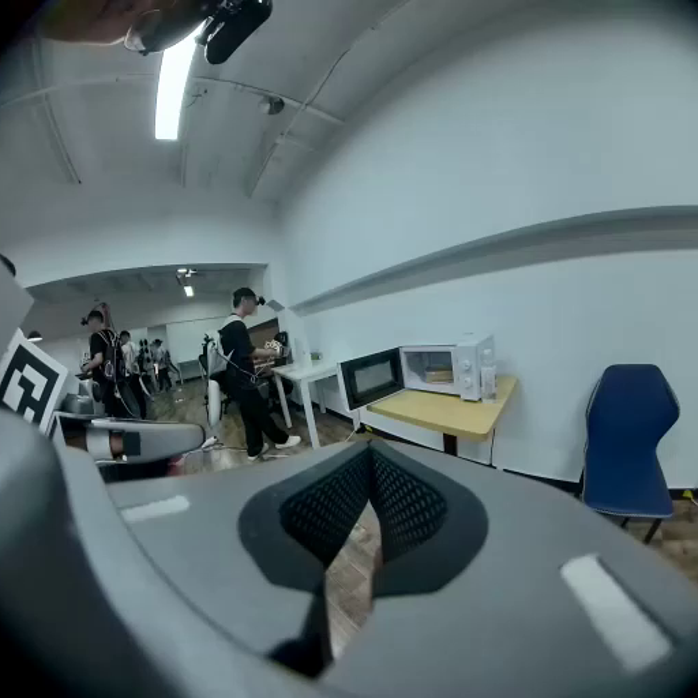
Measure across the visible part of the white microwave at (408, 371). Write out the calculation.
True size ≈ 63.2 cm
Endpoints: (338, 377), (479, 366)
Size in the image = √((479 − 338)² + (377 − 366)²) = 141 px
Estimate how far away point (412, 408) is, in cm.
92.4
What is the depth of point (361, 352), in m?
2.007
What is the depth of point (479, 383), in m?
0.816
